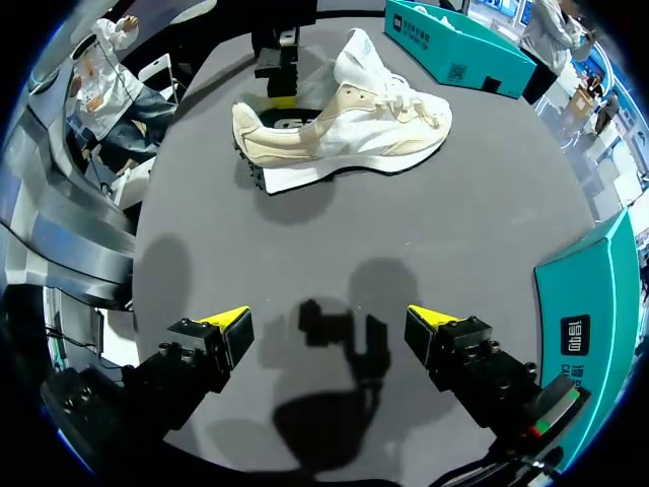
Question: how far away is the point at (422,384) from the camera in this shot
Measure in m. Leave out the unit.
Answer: 0.176

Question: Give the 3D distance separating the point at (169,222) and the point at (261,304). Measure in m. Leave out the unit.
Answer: 0.200

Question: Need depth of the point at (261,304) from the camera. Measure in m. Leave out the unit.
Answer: 0.219

